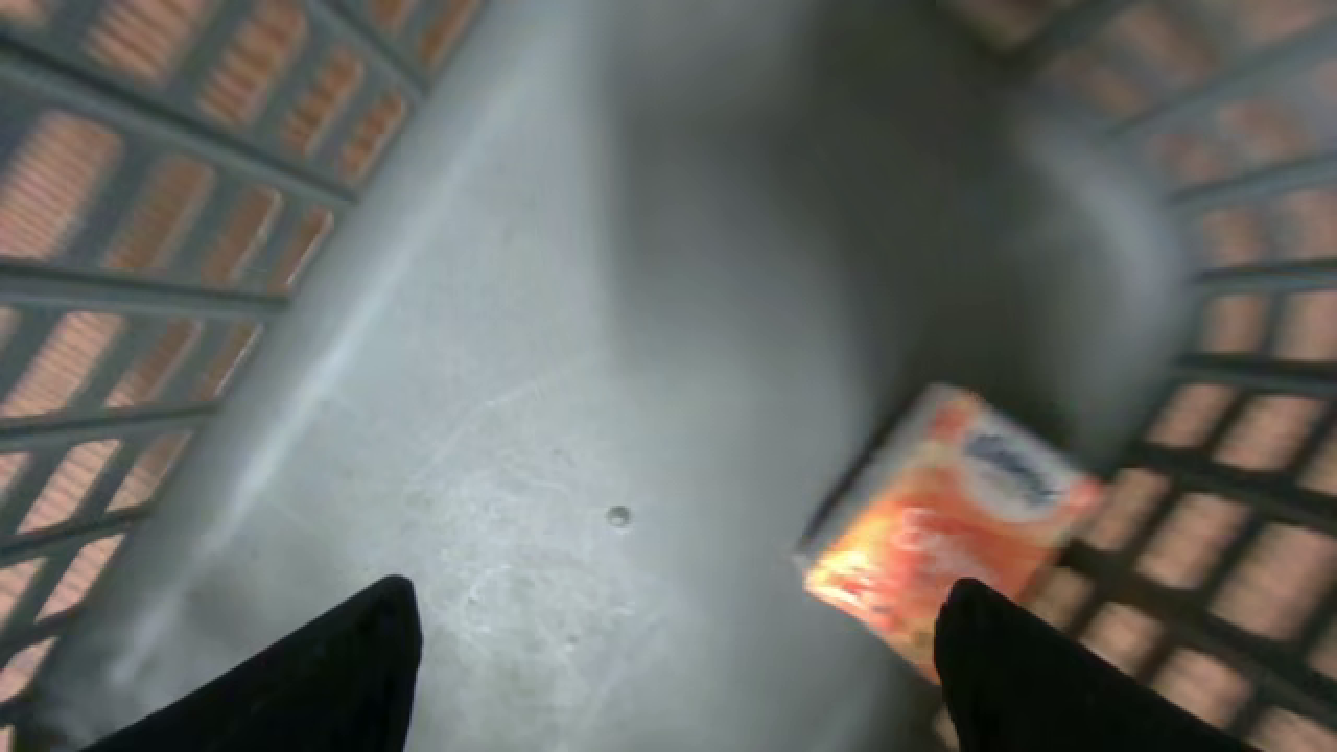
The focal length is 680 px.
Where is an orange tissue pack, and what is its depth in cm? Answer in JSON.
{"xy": [964, 508], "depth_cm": 18.6}
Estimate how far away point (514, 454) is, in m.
0.211
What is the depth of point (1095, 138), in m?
0.198
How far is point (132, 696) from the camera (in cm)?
21.3
